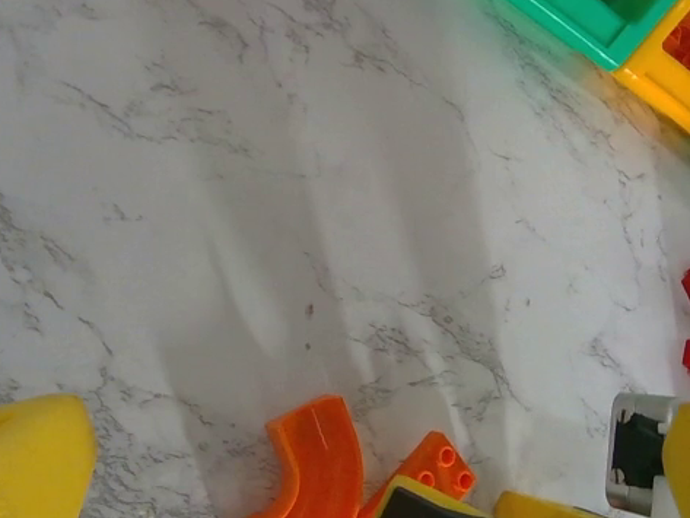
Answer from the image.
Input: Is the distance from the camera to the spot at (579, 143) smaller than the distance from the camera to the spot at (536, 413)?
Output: No.
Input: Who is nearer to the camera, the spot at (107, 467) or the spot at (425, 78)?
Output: The spot at (107, 467).
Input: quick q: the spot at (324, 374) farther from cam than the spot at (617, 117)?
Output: No.
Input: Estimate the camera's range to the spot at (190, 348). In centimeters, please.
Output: About 24.4 cm.
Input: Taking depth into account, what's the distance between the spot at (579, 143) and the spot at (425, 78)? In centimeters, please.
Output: About 12.2 cm.
